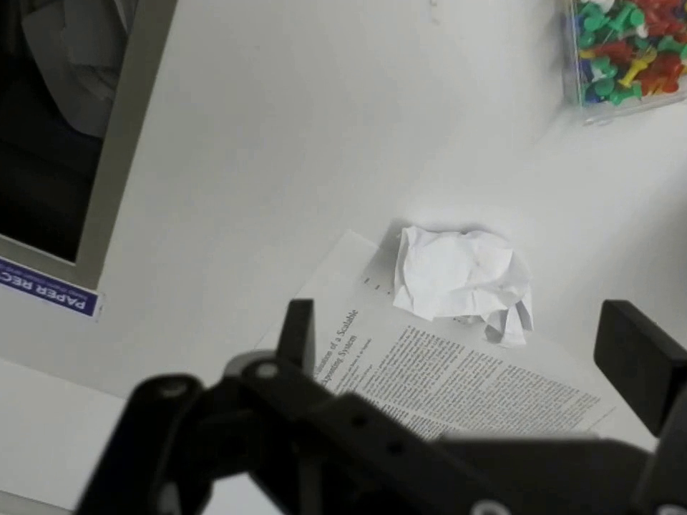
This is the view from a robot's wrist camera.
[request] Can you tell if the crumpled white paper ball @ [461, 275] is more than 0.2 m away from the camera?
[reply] Yes.
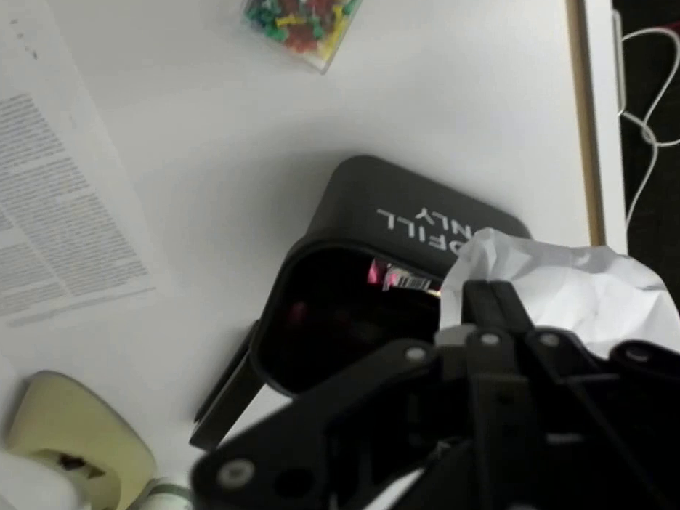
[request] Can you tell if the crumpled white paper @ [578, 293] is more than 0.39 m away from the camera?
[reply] No.
